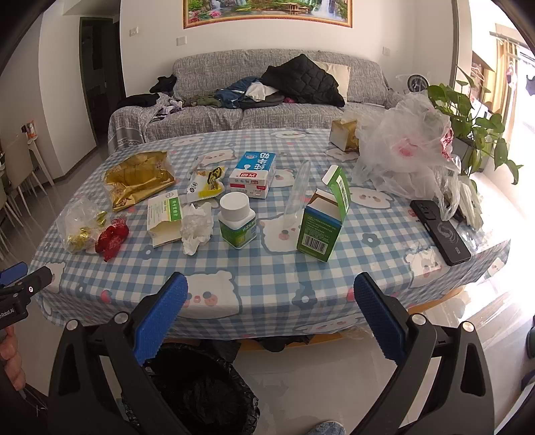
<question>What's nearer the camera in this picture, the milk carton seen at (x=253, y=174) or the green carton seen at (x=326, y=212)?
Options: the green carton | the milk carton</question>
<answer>the green carton</answer>
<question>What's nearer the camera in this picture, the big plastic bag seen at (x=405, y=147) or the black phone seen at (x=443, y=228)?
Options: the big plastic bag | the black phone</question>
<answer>the black phone</answer>
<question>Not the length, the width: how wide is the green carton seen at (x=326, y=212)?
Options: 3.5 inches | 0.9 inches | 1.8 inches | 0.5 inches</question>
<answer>1.8 inches</answer>
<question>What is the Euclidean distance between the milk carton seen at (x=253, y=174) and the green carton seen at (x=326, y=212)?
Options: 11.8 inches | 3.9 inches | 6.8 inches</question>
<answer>6.8 inches</answer>
